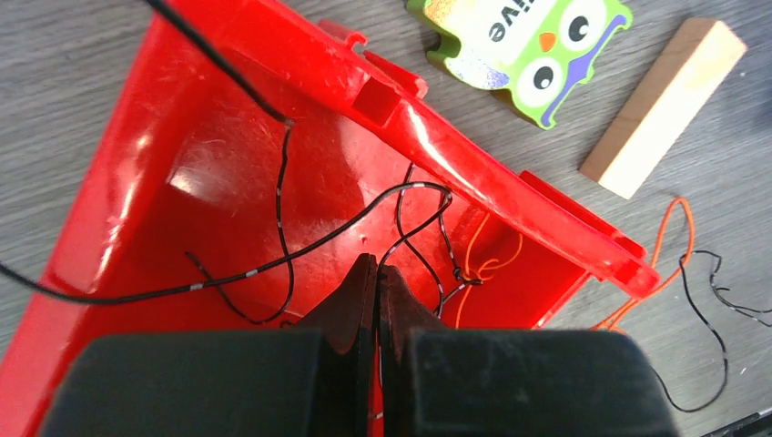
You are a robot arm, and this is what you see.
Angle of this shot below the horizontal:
57°
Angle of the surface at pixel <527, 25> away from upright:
89°
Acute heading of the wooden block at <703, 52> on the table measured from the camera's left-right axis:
61°
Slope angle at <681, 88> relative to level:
1°
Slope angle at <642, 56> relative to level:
0°
